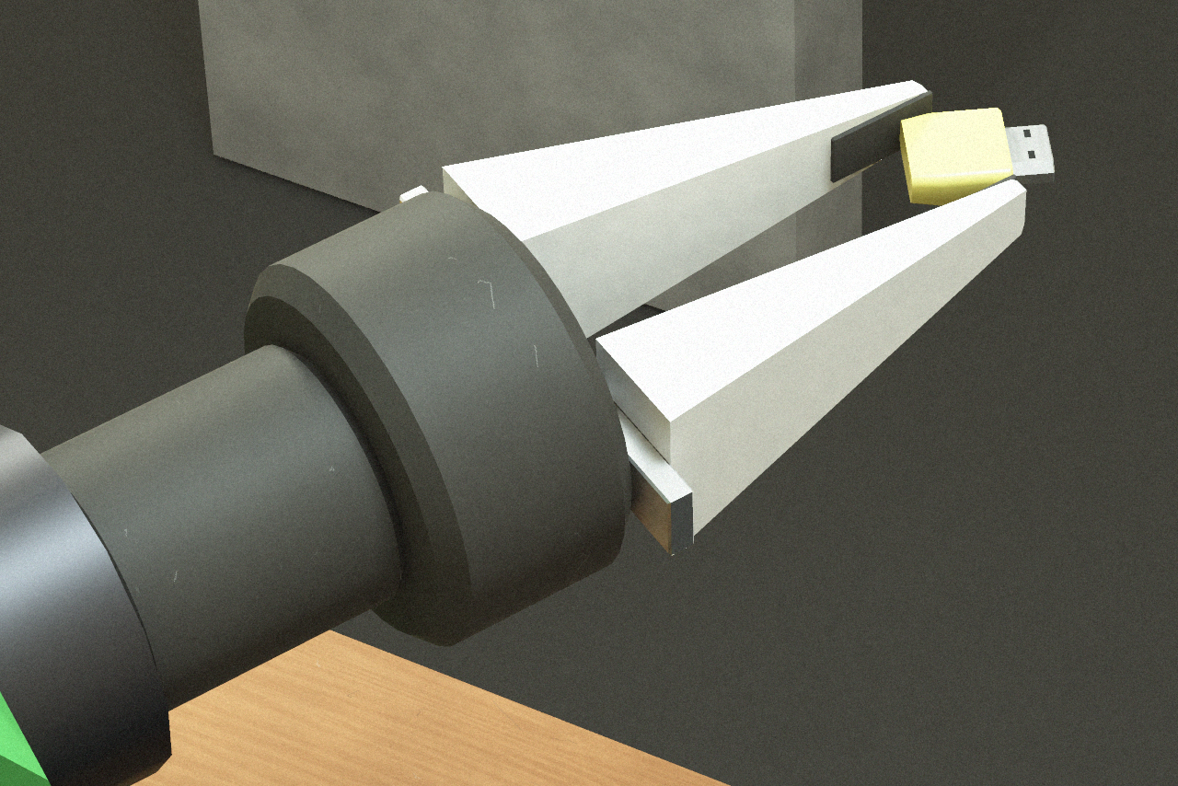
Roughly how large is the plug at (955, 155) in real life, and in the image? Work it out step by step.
Real size ≈ 3.1 cm
Edge pixels: (904, 165), (1048, 138)
Size in pixels = √((1048 - 904)² + (165 - 138)²) = 147 px
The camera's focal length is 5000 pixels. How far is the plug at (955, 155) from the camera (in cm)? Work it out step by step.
Distance from the camera = focal length × real size / size in pixels = 5000 × 3.1 / 147 = 105.4 cm
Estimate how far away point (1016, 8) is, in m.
2.556
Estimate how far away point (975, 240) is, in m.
1.009
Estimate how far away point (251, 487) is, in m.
0.941
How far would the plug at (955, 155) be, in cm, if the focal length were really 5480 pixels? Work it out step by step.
Distance from the camera = focal length × real size / size in pixels = 5480 × 3.1 / 147 = 115.6 cm
